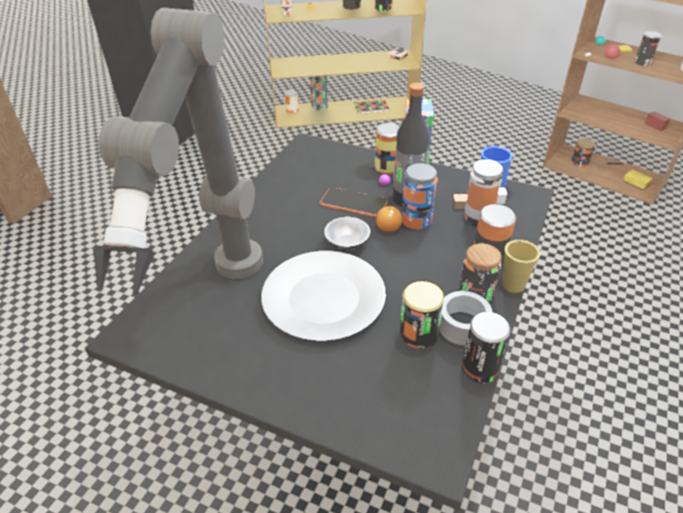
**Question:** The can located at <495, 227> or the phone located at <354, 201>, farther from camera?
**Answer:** The phone.

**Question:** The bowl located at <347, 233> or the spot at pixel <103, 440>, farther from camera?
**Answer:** The spot at pixel <103, 440>.

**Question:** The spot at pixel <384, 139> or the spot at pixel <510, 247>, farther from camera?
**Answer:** The spot at pixel <384, 139>.

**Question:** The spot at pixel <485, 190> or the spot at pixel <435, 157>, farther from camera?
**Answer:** The spot at pixel <435, 157>.

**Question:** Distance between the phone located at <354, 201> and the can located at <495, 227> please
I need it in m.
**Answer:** Approx. 0.38 metres.

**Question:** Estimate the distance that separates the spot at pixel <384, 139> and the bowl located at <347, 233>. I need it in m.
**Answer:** Approx. 0.29 metres.

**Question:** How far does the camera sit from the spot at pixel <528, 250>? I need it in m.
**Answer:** Approx. 1.15 metres.

